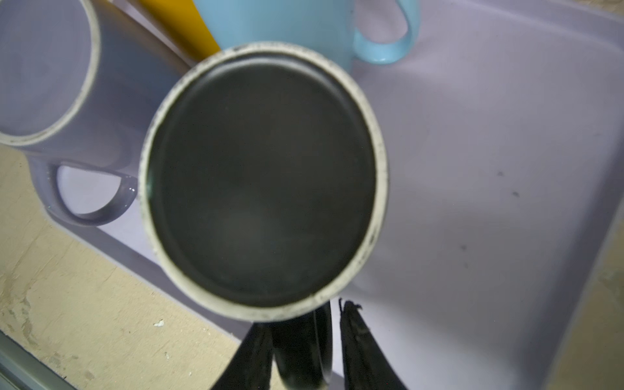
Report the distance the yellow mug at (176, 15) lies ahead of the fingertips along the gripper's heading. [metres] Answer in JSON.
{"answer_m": 0.096}
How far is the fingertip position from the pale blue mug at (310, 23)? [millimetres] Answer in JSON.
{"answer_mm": 118}
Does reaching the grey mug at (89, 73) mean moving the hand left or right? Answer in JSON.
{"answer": "left"}
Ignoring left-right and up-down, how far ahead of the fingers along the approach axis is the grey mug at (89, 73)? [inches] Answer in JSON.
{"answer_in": 1.6}
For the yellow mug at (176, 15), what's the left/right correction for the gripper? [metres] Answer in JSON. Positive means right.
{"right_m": -0.075}
